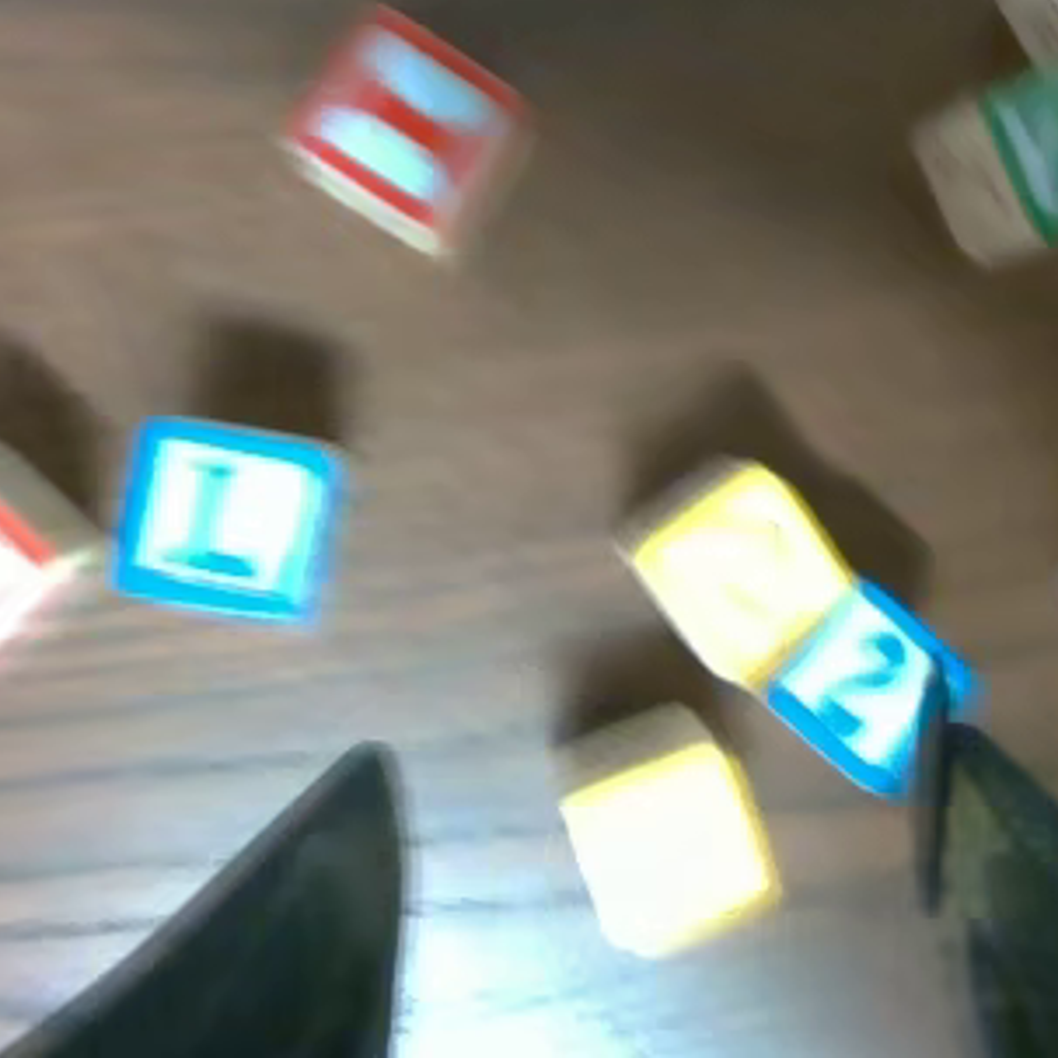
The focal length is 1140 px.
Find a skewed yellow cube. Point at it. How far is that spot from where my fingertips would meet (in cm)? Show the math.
Where the fingertips would meet: pixel (642, 840), depth ≈ 9.5 cm
Skewed yellow cube: pixel (661, 815), depth ≈ 20.2 cm
Forward = object depth − fingertip depth = 20.2 − 9.5 = 10.7 cm
Right of the fingertips ≈ 0.3 cm
Down from the fingertips ≈ 3.5 cm
Distance = √(forward² + right² + down²) = √(10.7² + 0.3² + 3.5²) = 11.3 cm
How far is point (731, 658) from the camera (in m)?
0.205
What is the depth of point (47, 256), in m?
0.215
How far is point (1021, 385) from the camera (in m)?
0.247
